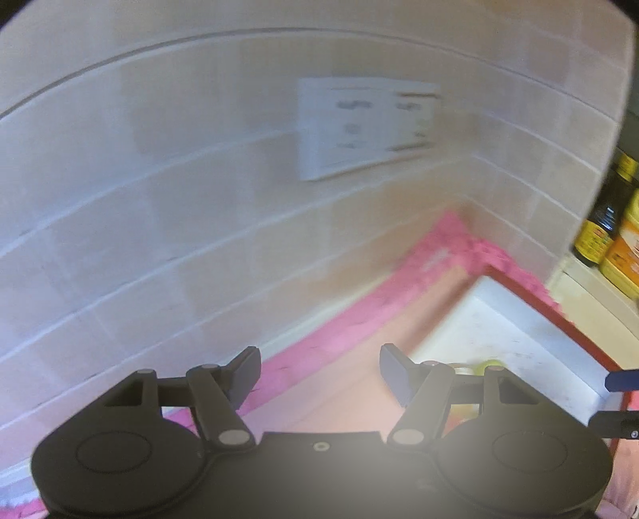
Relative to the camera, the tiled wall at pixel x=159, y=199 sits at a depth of 0.170 m.
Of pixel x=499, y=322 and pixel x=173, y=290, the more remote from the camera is pixel x=499, y=322.
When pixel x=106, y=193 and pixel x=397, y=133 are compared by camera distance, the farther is pixel x=397, y=133.
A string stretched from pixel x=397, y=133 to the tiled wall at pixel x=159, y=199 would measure 0.218 m.
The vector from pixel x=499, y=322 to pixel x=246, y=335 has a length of 0.347 m.
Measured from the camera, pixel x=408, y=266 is 0.413 m away.
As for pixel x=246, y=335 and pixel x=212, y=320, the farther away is pixel x=246, y=335.
